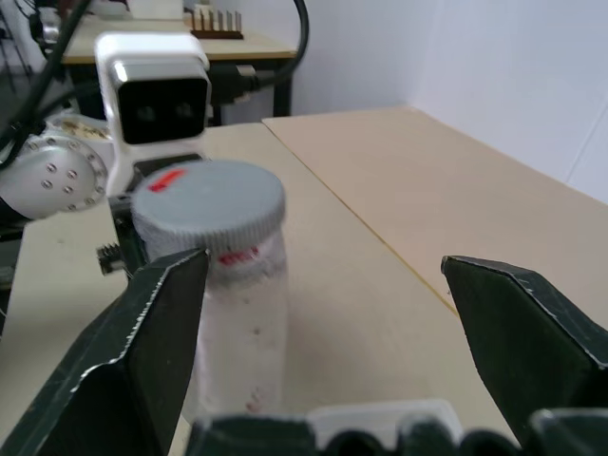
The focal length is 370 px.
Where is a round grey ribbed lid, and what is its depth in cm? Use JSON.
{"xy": [220, 206], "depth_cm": 12.1}
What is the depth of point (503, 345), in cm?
7.7
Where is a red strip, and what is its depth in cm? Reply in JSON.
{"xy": [174, 175], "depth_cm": 13.8}
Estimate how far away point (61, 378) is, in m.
0.056
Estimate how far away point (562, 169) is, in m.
0.629
